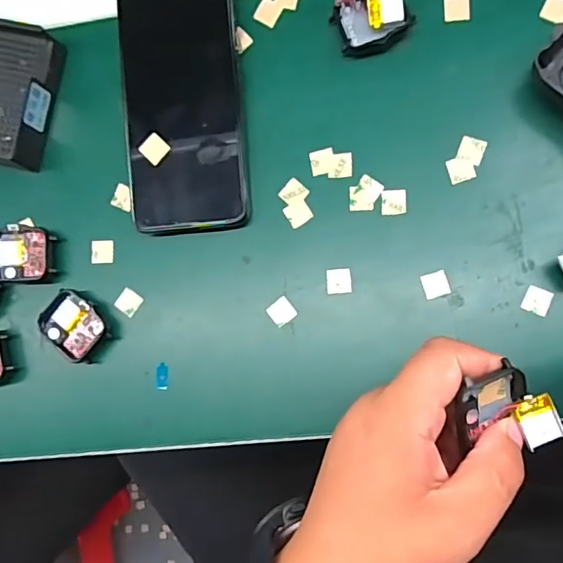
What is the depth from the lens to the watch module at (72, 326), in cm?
33.8
